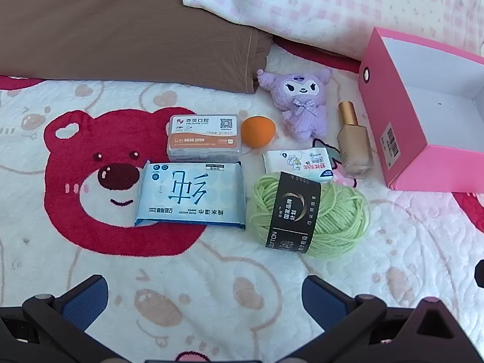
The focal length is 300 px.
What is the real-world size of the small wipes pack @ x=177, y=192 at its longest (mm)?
121
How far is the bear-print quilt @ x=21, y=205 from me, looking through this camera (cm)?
36.5
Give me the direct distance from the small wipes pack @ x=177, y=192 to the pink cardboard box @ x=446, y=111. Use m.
0.474
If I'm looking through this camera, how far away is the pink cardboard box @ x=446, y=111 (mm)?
377
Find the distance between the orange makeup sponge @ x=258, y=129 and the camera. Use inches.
14.1
